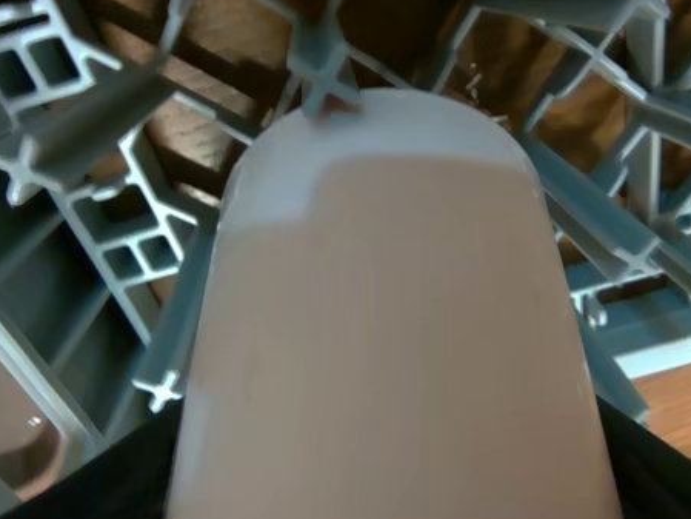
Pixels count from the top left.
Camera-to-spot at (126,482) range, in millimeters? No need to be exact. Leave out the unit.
70
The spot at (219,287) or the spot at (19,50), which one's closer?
spot at (219,287)
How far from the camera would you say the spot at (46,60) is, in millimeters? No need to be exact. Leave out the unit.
151
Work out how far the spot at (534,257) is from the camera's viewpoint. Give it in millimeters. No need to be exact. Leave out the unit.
79
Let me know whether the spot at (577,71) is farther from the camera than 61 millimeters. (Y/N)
Y
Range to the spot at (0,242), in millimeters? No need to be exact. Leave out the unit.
144
